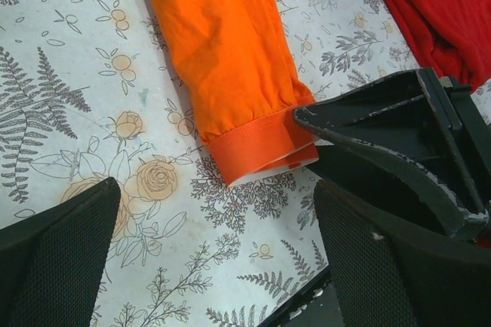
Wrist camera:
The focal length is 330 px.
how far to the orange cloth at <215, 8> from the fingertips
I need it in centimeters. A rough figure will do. From the fingertips, the distance to the orange cloth at <215, 8> comes to 14 cm.
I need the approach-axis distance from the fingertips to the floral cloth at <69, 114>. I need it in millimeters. Depth-wise, along the approach, the floral cloth at <69, 114> lies in front of the fingers by 61 mm.
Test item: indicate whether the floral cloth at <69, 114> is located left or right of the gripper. The floral cloth at <69, 114> is positioned to the gripper's left.
